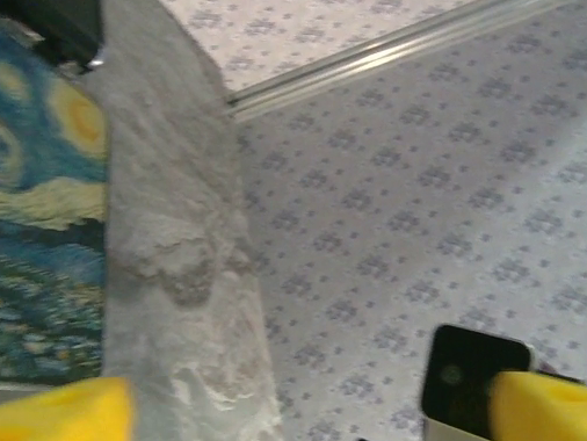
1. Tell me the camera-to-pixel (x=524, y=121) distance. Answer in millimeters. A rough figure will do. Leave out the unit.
697
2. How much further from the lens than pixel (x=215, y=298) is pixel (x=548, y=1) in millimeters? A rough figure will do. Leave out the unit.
176
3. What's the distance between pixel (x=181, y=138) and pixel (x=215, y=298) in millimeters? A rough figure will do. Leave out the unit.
206
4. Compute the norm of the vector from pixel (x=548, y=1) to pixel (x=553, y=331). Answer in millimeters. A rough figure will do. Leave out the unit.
518
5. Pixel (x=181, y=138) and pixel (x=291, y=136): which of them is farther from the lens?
pixel (x=291, y=136)
